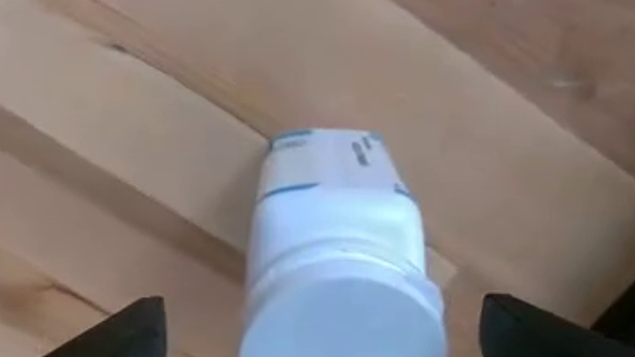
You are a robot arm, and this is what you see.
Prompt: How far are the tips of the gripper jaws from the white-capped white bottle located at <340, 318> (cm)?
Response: 0.7

